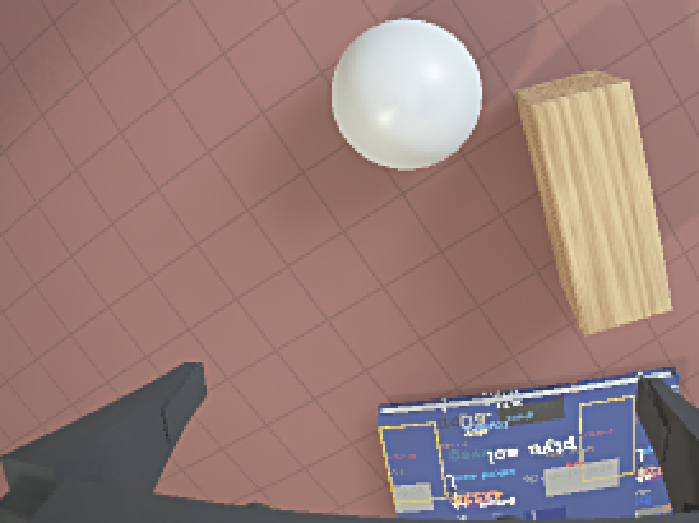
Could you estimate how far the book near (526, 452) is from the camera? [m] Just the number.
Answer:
0.319
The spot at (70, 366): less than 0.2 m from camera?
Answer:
No
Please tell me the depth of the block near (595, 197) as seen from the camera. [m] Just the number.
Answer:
0.227
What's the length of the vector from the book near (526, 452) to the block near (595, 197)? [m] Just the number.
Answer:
0.149
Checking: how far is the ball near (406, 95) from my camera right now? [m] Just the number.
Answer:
0.223
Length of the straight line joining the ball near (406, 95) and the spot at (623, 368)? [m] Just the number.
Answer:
0.177
